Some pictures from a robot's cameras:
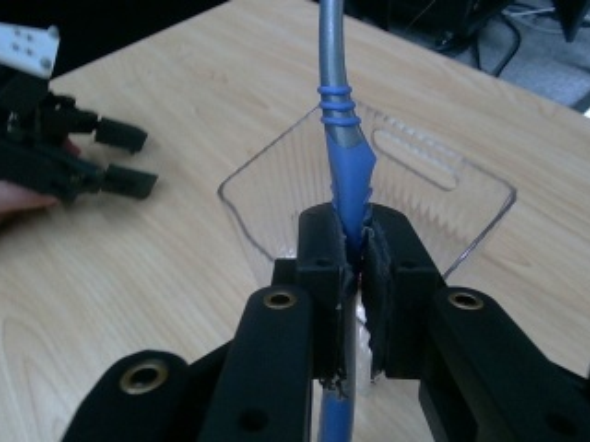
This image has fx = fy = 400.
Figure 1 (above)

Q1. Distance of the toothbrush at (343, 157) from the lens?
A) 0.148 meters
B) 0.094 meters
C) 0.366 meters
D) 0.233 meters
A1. B

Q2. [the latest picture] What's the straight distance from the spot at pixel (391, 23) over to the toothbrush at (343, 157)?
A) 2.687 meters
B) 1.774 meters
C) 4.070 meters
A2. B

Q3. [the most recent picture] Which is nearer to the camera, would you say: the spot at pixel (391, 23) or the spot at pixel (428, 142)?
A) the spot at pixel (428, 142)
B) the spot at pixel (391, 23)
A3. A

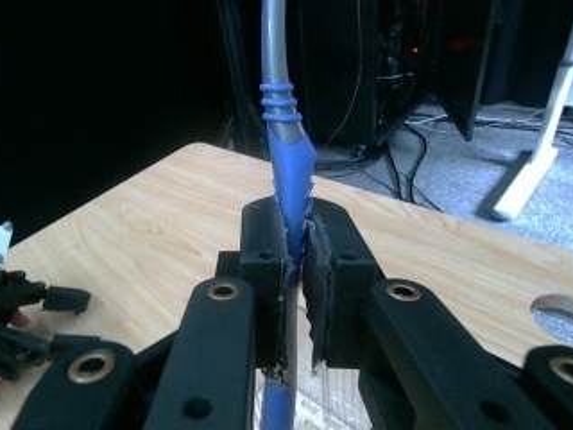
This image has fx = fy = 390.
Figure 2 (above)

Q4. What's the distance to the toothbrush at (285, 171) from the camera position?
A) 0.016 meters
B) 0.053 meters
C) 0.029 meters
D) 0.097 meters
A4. D

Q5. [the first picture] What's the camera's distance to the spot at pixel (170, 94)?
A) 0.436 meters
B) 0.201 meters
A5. A

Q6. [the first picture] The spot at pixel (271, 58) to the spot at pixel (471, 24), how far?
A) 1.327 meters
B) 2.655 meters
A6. A

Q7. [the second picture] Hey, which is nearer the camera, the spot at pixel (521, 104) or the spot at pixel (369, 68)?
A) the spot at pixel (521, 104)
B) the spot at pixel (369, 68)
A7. B

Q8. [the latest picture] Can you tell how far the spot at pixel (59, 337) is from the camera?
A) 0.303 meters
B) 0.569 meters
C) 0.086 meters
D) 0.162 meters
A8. A

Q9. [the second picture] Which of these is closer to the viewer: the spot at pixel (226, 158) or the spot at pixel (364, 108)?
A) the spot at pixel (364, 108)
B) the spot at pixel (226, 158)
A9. B

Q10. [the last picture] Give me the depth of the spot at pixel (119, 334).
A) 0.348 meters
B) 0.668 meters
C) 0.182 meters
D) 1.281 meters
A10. A

